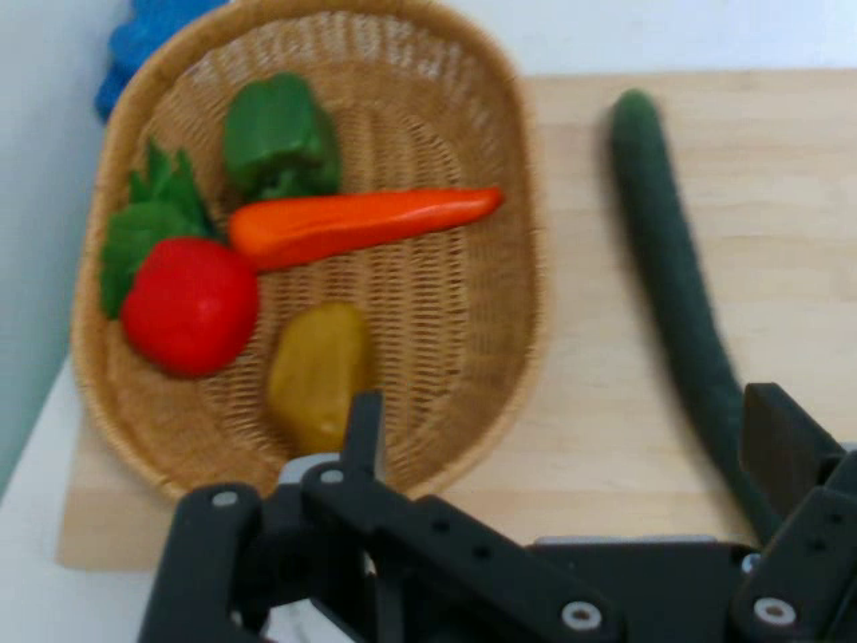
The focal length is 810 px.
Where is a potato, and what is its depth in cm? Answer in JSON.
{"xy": [315, 373], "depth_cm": 44.5}
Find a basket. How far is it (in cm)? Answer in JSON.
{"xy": [442, 82], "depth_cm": 56.6}
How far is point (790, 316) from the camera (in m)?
0.510
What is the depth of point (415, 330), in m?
0.508
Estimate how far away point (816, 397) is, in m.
0.486
